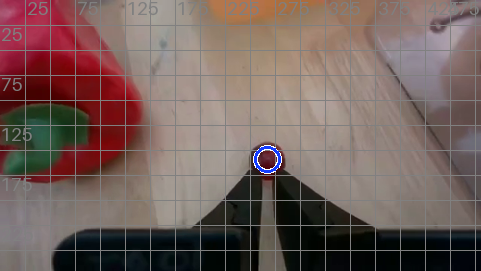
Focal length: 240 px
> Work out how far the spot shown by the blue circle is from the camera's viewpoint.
11.0 centimeters or so.
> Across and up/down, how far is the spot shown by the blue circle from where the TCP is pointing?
Shift 0.1 centimeters right and 0.7 centimeters up.
